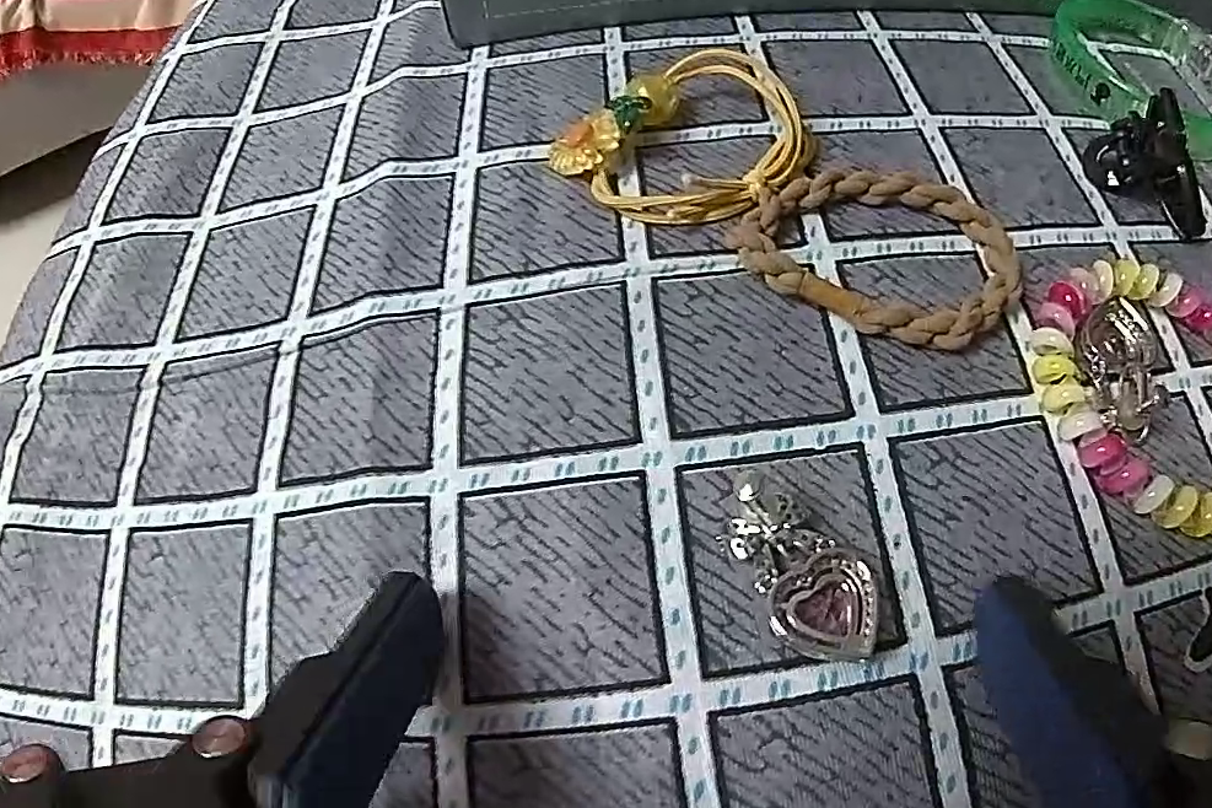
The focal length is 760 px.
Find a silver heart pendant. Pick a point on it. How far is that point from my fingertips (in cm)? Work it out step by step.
Where the fingertips would meet: pixel (705, 573), depth ≈ 13.1 cm
Silver heart pendant: pixel (823, 597), depth ≈ 11.8 cm
Forward = object depth − fingertip depth = 11.8 − 13.1 = -1.3 cm
Right of the fingertips ≈ 1.9 cm
Down from the fingertips ≈ 0.1 cm
Straight-line distance = √(forward² + right² + down²) = √((-1.3)² + 1.9² + 0.1²) = 2.3 cm
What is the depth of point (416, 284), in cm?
15.4
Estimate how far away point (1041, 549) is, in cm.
12.5
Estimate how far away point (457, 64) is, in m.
0.197
